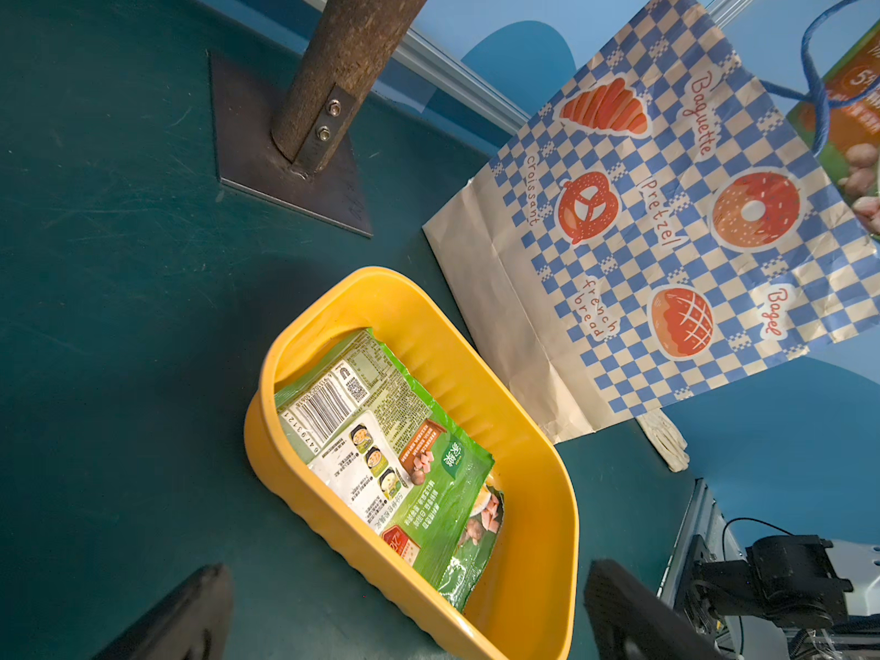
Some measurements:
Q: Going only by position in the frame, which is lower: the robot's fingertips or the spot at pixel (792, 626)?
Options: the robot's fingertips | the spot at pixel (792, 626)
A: the spot at pixel (792, 626)
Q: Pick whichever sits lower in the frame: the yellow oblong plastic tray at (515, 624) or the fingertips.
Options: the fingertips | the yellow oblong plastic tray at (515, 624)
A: the yellow oblong plastic tray at (515, 624)
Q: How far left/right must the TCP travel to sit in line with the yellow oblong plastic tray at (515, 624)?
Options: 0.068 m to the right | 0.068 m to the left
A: 0.068 m to the right
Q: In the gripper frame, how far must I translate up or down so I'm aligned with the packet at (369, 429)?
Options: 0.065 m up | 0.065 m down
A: 0.065 m down
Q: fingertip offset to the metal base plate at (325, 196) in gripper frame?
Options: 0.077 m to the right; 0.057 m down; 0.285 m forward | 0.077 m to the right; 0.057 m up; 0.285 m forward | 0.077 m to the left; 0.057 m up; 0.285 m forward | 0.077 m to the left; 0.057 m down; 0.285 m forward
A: 0.077 m to the left; 0.057 m up; 0.285 m forward
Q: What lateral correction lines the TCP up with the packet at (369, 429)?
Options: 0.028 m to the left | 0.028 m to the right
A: 0.028 m to the left
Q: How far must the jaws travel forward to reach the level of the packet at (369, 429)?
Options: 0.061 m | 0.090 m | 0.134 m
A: 0.134 m
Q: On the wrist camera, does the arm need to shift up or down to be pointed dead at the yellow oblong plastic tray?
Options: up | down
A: down
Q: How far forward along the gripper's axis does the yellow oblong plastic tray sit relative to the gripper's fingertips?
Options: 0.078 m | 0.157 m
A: 0.078 m
